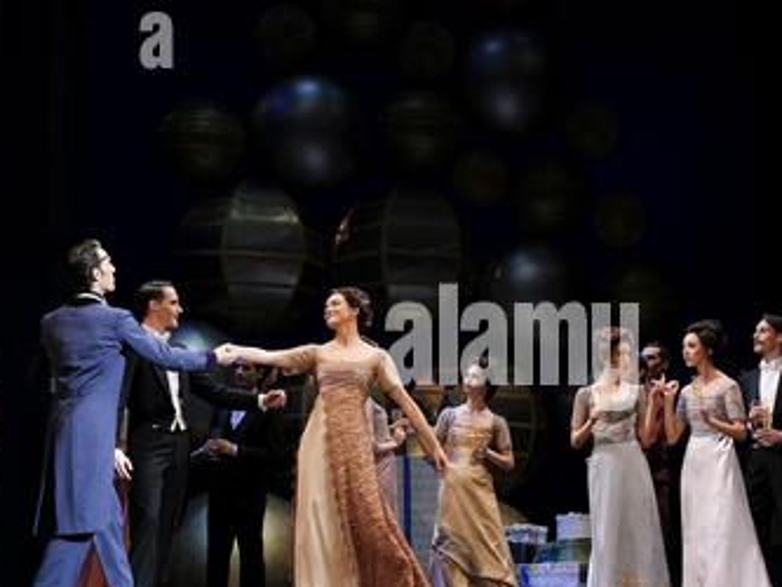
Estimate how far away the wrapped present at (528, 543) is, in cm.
1093.0
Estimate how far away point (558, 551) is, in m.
10.742
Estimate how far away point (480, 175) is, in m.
10.945
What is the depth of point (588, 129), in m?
11.023
